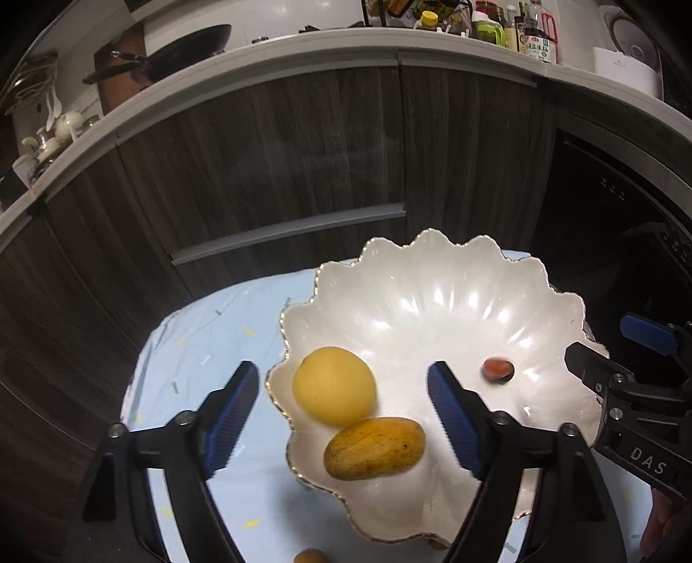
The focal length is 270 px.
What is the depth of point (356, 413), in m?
0.175
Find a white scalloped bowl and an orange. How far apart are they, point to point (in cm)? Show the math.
White scalloped bowl: pixel (436, 277), depth ≈ 27.5 cm
Orange: pixel (334, 386), depth ≈ 17.2 cm
Offset across the image ≈ 13.4 cm
Depth offset = 27.5 − 17.2 = 10.3 cm
Straight-line distance = √(offset across the image² + depth offset²) = √(13.4² + 10.3²) = 16.9 cm
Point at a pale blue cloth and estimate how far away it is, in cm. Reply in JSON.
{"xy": [207, 338], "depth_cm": 29.1}
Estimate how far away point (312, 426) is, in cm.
17.5
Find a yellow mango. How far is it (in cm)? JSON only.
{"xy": [375, 447], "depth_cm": 15.3}
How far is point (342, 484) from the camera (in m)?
0.140
